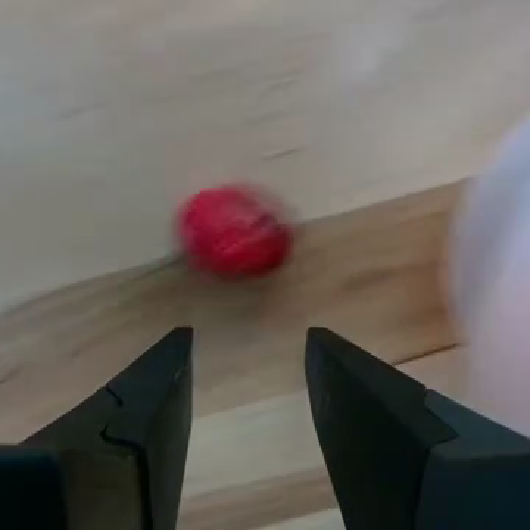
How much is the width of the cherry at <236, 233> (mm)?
About 25 mm.
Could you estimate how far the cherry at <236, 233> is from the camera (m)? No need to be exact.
The cherry at <236, 233> sits about 0.10 m away.
